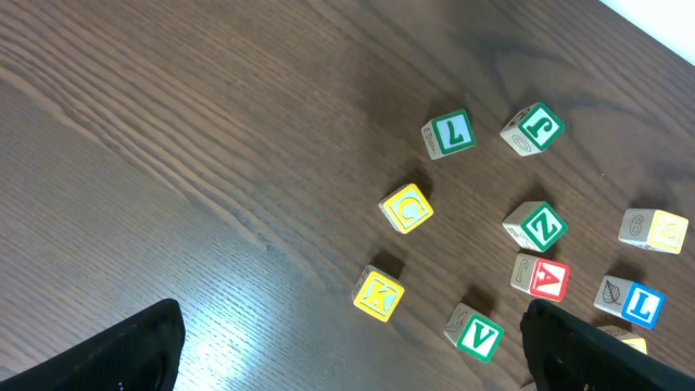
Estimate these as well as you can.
[request] Report the depth value at the point at (117, 249). Reply in plain English.
[reply] Approximately 29 centimetres.
[request] Report the depth value at the point at (137, 235). Reply in plain English.
[reply] Approximately 29 centimetres.
[request] Report the depth value at the point at (74, 292). Reply in plain English.
[reply] Approximately 28 centimetres.
[request] Report the depth value at the point at (285, 109). Reply in plain English.
[reply] Approximately 30 centimetres.
[request] Report the depth value at the point at (226, 343). Reply in plain English.
[reply] Approximately 29 centimetres.
[request] Report the depth value at the point at (539, 39). Reply in plain English.
[reply] Approximately 32 centimetres.
[request] Estimate depth: the point at (204, 61). Reply in plain English.
[reply] About 30 centimetres from the camera.
